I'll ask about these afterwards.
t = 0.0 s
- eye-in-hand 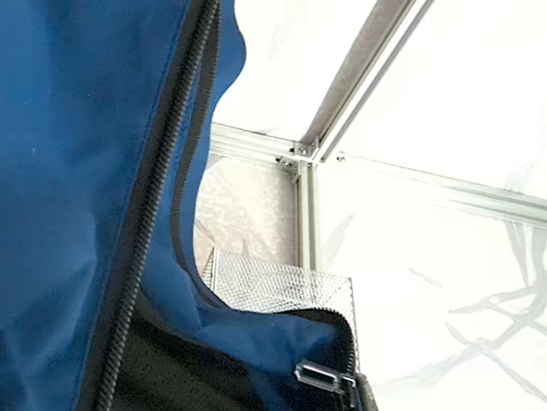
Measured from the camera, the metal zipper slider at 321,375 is 10.4 inches away.
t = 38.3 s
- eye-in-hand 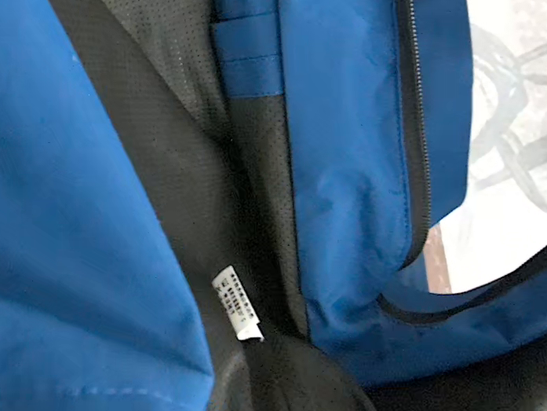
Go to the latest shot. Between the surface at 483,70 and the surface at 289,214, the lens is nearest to the surface at 289,214.
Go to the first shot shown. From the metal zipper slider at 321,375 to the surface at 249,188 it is 25.5 inches.
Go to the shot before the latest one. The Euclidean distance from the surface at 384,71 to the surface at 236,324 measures 24.1 inches.
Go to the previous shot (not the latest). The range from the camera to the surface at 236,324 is 9.9 inches.
